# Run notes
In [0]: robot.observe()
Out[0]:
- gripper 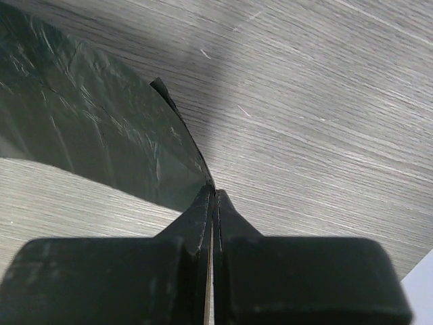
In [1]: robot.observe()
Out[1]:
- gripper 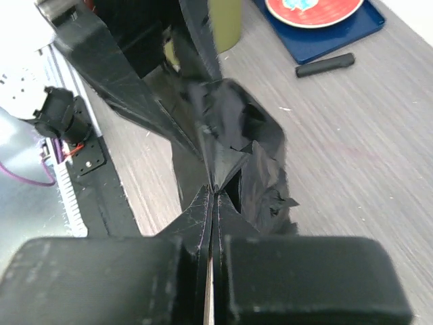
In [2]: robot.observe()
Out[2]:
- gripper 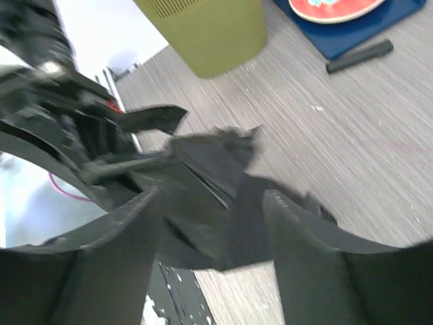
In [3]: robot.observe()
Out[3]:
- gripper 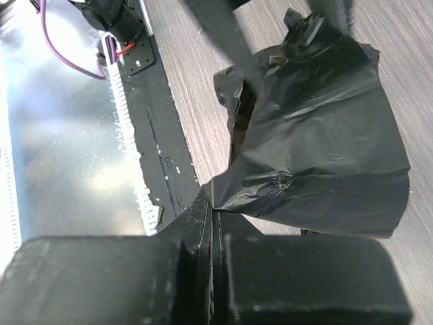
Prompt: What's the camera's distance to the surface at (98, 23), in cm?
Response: 48.4 centimeters.

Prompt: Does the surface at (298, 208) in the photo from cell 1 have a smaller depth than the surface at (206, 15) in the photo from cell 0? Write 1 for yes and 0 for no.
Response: 0

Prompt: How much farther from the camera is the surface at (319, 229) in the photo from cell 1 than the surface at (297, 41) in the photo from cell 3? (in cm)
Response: 30.5 centimeters.

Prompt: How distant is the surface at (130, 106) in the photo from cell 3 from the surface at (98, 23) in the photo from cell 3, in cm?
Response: 15.8 centimeters.

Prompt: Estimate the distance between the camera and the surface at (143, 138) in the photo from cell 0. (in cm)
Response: 19.1 centimeters.

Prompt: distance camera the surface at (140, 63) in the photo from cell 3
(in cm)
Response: 54.7 centimeters.

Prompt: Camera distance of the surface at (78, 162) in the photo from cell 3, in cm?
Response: 57.2 centimeters.

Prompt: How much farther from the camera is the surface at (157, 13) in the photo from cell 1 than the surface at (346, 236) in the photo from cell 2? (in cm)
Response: 7.8 centimeters.

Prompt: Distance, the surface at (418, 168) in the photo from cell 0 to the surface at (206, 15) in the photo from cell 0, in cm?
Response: 21.2 centimeters.

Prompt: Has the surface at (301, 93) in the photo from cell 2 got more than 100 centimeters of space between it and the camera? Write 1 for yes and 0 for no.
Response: 0

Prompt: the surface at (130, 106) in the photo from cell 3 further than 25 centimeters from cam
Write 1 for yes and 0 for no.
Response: 1

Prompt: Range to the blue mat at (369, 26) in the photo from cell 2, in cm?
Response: 53.8 centimeters.

